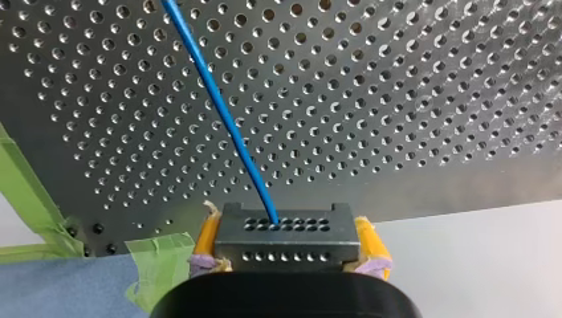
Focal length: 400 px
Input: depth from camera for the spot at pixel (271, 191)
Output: 381 mm.
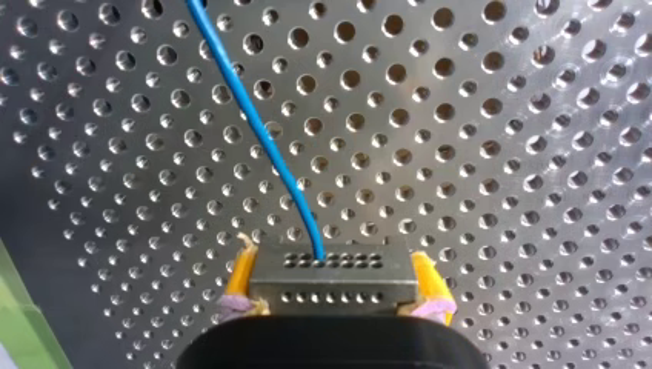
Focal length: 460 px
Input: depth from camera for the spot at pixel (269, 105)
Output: 215 mm.
